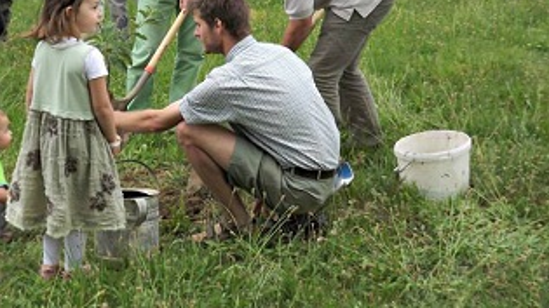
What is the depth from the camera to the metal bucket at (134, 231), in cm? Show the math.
Edge pixels: (126, 187), (126, 260)
Physical size across the line of sight ≈ 32.1 cm
Apparent size = 260 − 187 = 73 px
Focal length ≈ 950 px
Distance = focal length × physical size ÷ apparent size = 950 × 32.1 ÷ 73 = 417.7 cm
